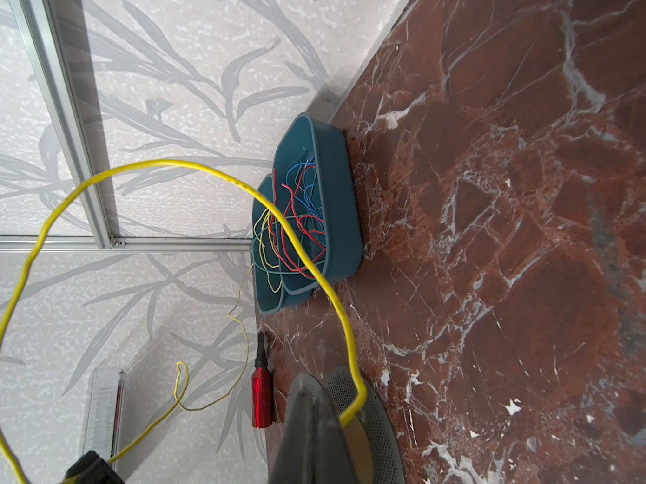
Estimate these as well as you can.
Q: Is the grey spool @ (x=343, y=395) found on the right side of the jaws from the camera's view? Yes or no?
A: Yes.
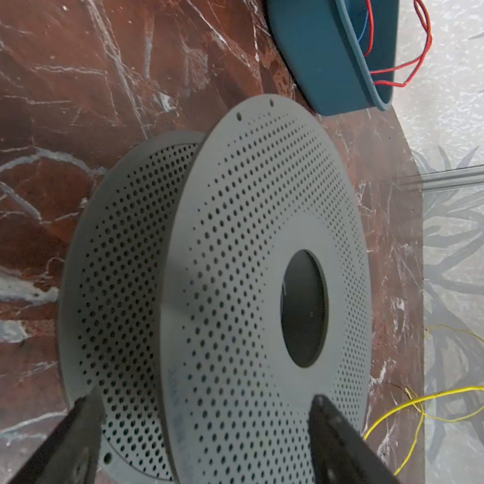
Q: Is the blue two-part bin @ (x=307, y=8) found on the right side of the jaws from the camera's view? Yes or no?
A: Yes.
